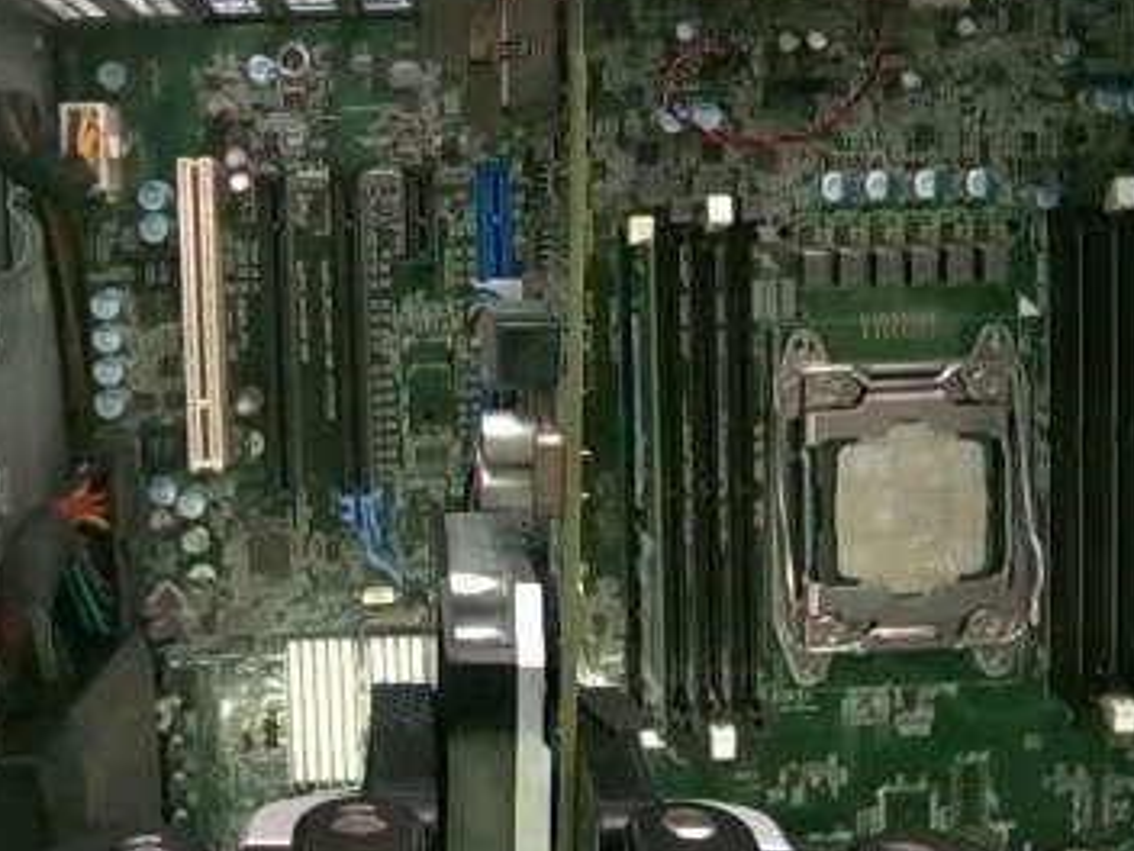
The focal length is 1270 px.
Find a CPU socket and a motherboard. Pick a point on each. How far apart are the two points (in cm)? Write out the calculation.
CPU socket: at (906, 536), depth: about 35.9 cm
Motherboard: at (890, 443), depth: about 35.9 cm
Offset in the image plane: about 2.7 cm
Depth offset = 35.9 - 35.9 = 0.0 cm
Total distance = sqrt(offset in the image plane^2 + depth offset^2) = sqrt(2.7^2 + 0.0^2) = 2.7 cm
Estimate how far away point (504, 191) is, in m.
0.353
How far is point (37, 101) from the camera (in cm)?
34.0
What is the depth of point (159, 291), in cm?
35.5
